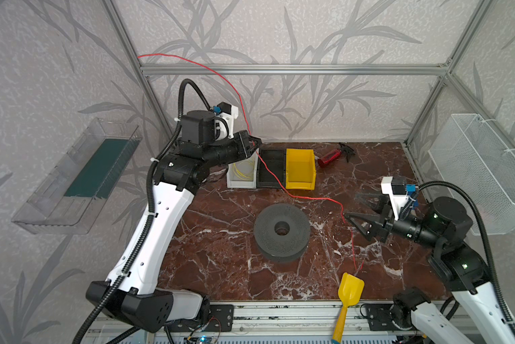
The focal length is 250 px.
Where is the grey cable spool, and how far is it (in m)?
(270, 244), 0.837 m
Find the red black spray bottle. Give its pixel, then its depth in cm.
(327, 157), 112.6 cm
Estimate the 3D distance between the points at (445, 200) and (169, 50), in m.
0.99
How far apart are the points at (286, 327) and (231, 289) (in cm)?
20.5
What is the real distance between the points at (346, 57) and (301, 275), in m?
0.82
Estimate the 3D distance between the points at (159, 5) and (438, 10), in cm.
93.0
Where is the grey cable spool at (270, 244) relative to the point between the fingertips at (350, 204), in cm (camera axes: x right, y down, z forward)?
-20.8, 17.3, 22.2
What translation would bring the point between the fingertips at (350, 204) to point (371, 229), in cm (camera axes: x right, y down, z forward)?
2.8, 4.4, -6.2
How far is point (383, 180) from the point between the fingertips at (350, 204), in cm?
11.4
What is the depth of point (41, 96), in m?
0.59
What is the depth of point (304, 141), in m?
1.25
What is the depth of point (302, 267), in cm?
85.3
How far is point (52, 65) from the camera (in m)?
0.62
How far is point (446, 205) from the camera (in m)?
0.48
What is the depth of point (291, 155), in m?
1.09
